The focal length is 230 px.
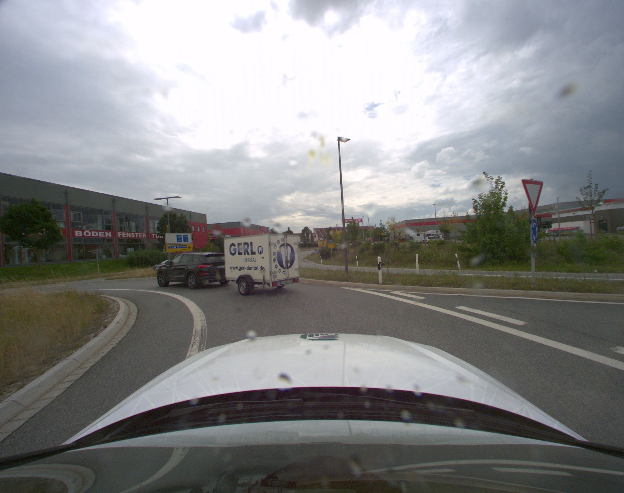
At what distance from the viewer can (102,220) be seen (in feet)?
125

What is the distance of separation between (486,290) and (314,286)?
18.2 feet

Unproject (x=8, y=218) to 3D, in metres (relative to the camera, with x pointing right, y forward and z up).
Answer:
(-30.51, 23.16, 2.62)

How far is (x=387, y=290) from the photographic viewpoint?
7636 mm

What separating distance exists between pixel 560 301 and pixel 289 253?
7074mm

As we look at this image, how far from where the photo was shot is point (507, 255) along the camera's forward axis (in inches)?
630

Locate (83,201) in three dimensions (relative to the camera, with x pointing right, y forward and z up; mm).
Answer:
(-35194, 35240, 6495)

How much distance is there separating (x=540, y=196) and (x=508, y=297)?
10.7ft

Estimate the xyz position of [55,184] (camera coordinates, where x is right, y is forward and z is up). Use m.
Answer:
(-35.68, 31.88, 8.15)

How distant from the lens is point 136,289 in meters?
11.4

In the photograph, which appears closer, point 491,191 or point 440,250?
point 491,191

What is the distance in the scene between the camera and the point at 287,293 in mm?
8082

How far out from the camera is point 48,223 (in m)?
24.9

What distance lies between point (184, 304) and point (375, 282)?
6.40 metres

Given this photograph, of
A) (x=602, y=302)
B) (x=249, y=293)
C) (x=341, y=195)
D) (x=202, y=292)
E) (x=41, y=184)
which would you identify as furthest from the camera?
(x=41, y=184)

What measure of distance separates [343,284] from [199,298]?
5.21 metres

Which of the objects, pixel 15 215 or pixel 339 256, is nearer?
pixel 15 215

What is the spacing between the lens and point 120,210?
4108 centimetres

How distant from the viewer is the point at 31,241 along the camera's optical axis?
25.0 meters

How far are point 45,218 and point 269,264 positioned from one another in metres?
33.6

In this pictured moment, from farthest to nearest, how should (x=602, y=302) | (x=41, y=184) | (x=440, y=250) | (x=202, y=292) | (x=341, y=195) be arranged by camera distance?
(x=41, y=184)
(x=440, y=250)
(x=341, y=195)
(x=202, y=292)
(x=602, y=302)

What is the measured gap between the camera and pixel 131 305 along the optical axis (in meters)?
7.28

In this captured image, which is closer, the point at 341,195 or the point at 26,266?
the point at 341,195
